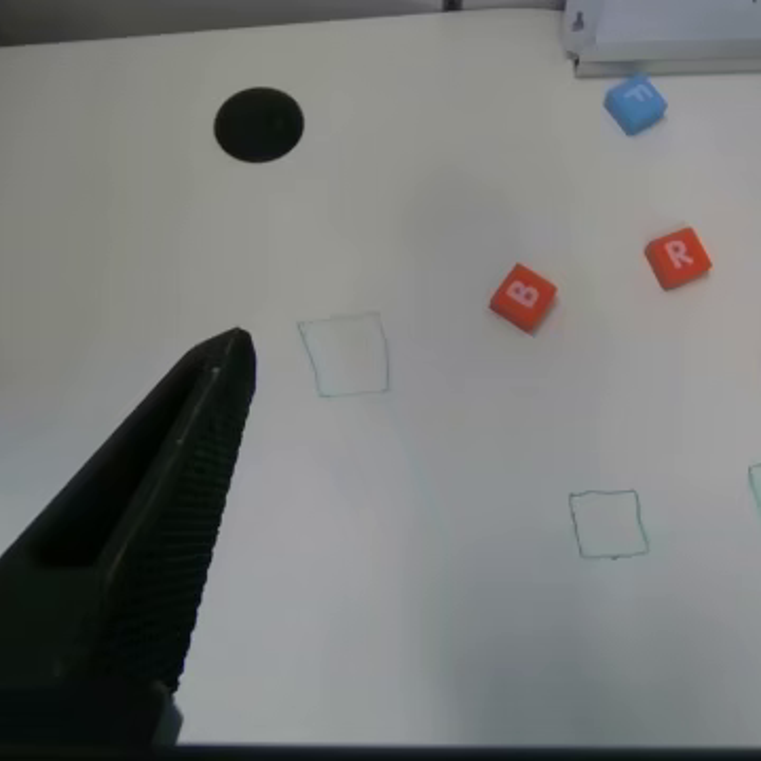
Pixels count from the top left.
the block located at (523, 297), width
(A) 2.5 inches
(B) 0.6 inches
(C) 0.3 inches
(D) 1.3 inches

(D) 1.3 inches

